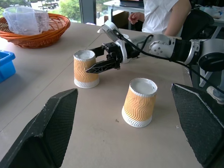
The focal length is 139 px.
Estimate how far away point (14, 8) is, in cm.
51.1
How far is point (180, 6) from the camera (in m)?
0.790
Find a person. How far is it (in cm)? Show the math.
Pixel: (159, 13)
Edges: (128, 18), (186, 18)
Apparent size = 186 - 128 = 58 px
Physical size ≈ 36.6 cm
Distance = focal length · physical size / apparent size = 139 · 36.6 / 58 = 87.7 cm
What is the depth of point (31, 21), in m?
0.511
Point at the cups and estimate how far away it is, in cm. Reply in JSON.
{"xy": [138, 101], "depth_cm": 26.2}
